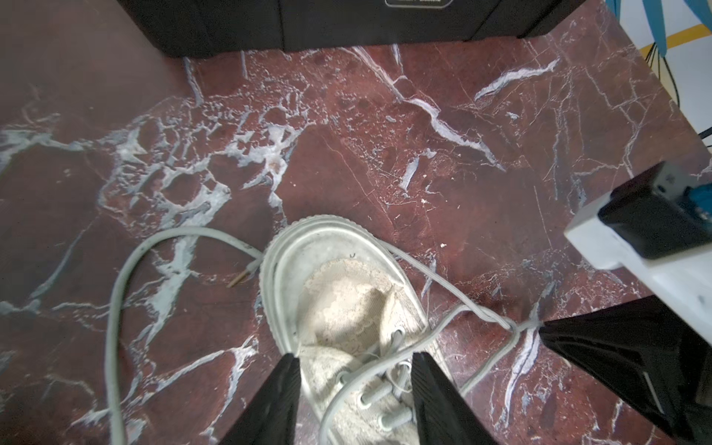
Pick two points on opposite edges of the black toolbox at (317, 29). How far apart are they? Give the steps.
Real size ≈ 37.8 cm
Endpoints: (139, 29), (552, 29)
Size in the image = 552 - 139 = 413 px
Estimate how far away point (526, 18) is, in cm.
24.3
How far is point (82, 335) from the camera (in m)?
0.160
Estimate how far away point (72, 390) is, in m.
0.155
